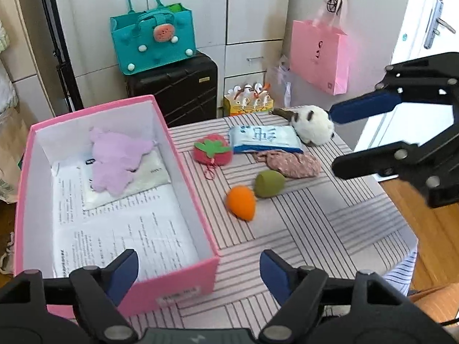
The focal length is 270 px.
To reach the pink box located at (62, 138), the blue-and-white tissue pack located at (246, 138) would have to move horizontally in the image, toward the left.
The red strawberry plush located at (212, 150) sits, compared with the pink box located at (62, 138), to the right in the photo.
